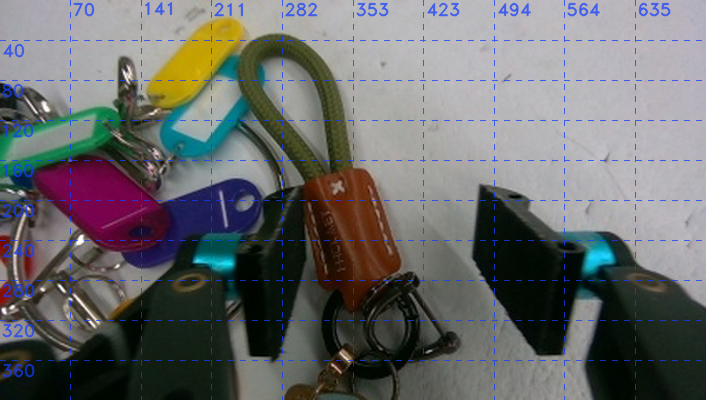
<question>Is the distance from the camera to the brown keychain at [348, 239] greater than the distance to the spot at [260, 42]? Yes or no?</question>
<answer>No.</answer>
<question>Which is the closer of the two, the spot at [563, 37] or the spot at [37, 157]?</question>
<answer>The spot at [37, 157] is nearer.</answer>
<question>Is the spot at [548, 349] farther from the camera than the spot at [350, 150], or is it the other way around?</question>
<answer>It would be the spot at [350, 150].</answer>
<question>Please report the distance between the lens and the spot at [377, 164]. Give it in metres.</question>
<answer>Maybe 0.123 m.</answer>
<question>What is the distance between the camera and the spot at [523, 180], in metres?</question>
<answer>0.117 m, roughly.</answer>
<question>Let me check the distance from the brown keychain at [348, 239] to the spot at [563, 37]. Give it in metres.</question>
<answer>It comes to 0.111 m.</answer>
